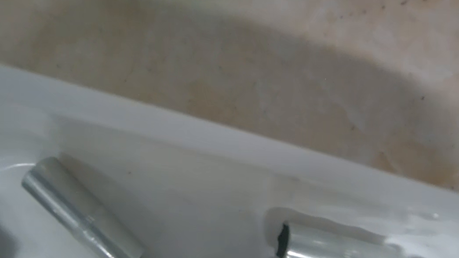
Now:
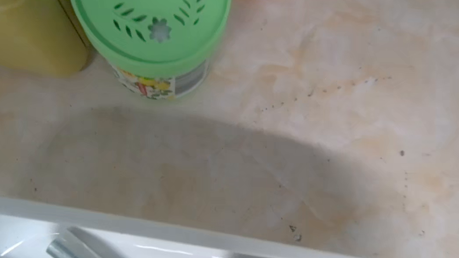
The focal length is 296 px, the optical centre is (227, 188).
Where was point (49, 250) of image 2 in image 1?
[25, 183]
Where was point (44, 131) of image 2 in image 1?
[29, 20]
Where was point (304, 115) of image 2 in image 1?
[394, 31]
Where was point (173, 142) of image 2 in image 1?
[209, 53]
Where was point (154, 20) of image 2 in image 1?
out of view
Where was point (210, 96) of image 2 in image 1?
out of view
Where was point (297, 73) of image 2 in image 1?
out of view
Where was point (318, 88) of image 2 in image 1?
out of view
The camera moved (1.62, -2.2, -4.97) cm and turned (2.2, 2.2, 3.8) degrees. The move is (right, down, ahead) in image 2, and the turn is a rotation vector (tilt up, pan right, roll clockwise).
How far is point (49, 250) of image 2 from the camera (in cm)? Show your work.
Same point in image 1: (25, 183)
Lens distortion: small
With the camera's turn undone = (25, 183) rotated by (-2.2, -2.2, -3.8) degrees = (8, 209)
Parallax in x = 8 − 49 = -41 px
Pixels from centre = 8 − 227 = -219 px
Depth = (focal length × move right − pixels from centre × move ahead) / parallax = (296 × 1.62 − (-219) × (-4.97)) / (-41) = (479.52 − 1088.43) / (-41) = -608.91 / (-41) = 14.9 cm
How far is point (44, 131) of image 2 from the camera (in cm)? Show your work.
Same point in image 1: (29, 20)
Lens distortion: small, but non-square pixels can throw off triangulation
Depth by eye ≈ 16.3 cm
